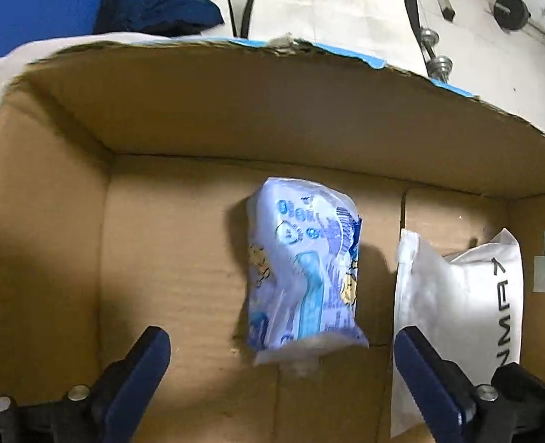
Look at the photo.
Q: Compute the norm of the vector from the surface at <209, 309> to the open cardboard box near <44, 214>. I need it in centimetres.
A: 11.0 cm
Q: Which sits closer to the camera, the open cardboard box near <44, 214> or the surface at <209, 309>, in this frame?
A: the open cardboard box near <44, 214>
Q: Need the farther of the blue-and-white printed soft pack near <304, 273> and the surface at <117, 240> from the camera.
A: the surface at <117, 240>
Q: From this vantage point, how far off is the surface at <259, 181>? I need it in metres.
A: 0.190 m
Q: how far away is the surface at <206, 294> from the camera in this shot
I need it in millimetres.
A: 180 mm
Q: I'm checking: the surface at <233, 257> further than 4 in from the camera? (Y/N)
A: Y
